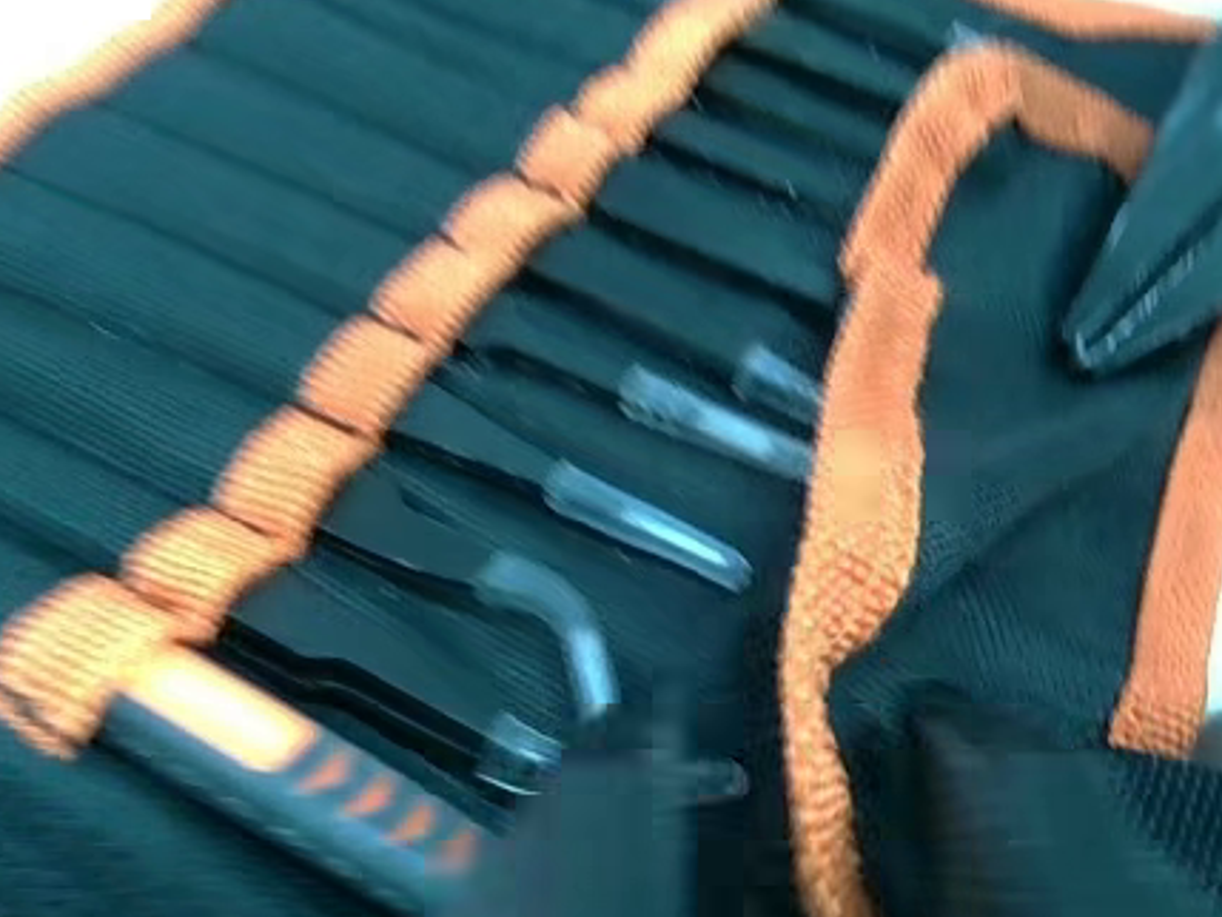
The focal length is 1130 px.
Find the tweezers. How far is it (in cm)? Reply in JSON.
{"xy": [599, 525], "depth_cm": 12.2}
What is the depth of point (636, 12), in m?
0.17
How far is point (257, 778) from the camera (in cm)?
9.5
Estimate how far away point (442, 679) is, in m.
0.11
